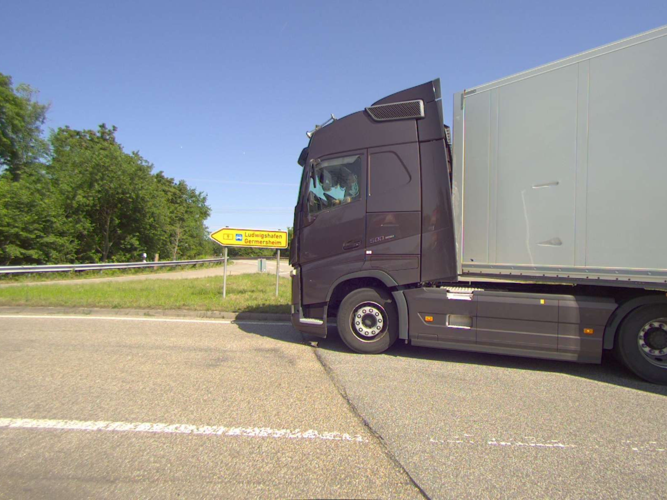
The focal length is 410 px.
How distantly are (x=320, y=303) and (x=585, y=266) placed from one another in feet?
12.5

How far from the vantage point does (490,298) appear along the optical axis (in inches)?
225

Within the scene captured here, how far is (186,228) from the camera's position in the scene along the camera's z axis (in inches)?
2647

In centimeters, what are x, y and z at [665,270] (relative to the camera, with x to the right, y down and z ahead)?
(379, 22, 462)

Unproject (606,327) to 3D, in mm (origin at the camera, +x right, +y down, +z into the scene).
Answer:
(3487, 946, 5176)

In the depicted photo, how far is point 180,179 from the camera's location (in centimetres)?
7834

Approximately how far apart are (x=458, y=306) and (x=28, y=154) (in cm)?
4740

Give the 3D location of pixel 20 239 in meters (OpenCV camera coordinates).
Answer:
(-19.52, -0.60, 25.92)

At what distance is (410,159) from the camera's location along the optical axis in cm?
609

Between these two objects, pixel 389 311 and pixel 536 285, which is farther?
pixel 536 285

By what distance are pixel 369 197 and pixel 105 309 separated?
22.3 ft

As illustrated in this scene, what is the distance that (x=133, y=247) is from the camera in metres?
34.7

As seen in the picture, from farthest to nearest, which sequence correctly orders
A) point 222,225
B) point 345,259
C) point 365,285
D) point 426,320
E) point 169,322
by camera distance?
point 222,225, point 169,322, point 365,285, point 345,259, point 426,320

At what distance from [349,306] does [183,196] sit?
259 ft

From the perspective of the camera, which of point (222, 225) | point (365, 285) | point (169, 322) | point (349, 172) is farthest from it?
point (222, 225)

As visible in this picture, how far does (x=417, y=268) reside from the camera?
19.6 feet

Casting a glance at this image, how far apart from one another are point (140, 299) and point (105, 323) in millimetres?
2257

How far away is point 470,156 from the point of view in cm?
656

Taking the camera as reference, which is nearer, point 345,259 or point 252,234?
point 345,259

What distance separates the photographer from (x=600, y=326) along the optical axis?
518 centimetres

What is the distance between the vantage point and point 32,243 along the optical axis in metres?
28.3

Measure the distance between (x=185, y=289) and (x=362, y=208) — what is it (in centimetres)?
856

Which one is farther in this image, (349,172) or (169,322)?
(169,322)
